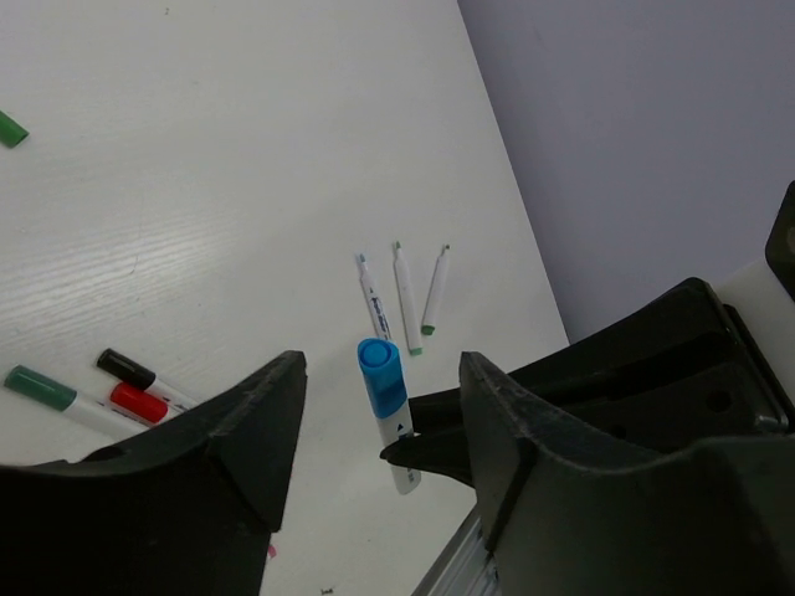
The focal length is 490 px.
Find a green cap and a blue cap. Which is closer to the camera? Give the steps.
Green cap: pixel (26, 381), depth ≈ 24.3 cm
Blue cap: pixel (379, 354), depth ≈ 14.2 cm
Compare the depths: 14.2 < 24.3
Answer: blue cap
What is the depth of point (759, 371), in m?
0.153
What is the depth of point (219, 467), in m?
0.081
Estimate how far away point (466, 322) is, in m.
0.554
